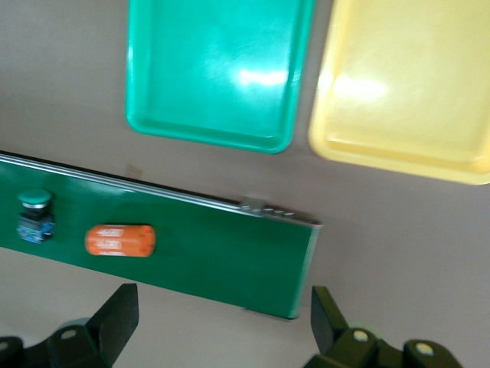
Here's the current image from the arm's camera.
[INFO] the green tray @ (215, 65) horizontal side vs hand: left
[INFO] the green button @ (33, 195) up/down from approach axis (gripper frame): 1.2 centimetres up
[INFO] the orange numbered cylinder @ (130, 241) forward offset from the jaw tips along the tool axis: 25.2 centimetres
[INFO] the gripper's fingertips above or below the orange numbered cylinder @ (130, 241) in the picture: below
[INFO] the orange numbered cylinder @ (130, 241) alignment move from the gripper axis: 15.2 centimetres to the left / 4.9 centimetres down
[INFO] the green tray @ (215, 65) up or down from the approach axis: up
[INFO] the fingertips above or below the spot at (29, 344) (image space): above
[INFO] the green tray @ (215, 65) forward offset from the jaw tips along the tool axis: 29.5 centimetres
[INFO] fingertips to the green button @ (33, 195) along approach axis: 28.0 centimetres
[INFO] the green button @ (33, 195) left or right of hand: left
